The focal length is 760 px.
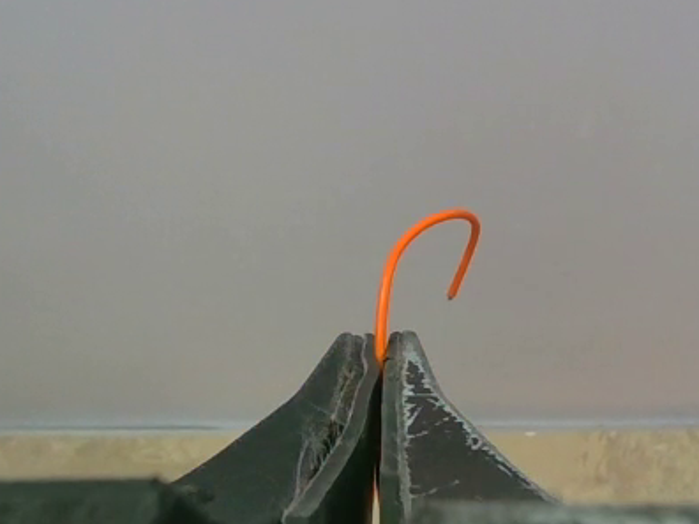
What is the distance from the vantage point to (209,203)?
1.733ft

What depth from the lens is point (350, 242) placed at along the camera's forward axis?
0.562 metres

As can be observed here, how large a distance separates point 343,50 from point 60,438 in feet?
1.493

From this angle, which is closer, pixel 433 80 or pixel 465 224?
pixel 433 80

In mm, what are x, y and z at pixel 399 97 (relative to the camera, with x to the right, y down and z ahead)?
(32, -103, 469)

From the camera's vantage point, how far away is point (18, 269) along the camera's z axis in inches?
22.33

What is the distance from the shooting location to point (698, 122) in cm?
49.3

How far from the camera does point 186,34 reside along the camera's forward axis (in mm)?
433

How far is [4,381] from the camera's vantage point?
2.181 feet

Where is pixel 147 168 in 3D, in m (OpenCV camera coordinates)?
(-0.130, -0.061, 0.504)

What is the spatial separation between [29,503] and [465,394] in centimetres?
71.2

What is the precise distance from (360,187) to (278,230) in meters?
0.070

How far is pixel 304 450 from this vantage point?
0.286ft

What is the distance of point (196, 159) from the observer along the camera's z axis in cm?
50.0

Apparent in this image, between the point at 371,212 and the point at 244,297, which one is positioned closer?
the point at 371,212

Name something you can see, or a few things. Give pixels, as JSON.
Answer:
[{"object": "orange wire", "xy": [412, 233]}]

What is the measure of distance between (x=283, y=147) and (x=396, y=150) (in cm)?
7.4

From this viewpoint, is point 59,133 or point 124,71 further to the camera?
point 59,133
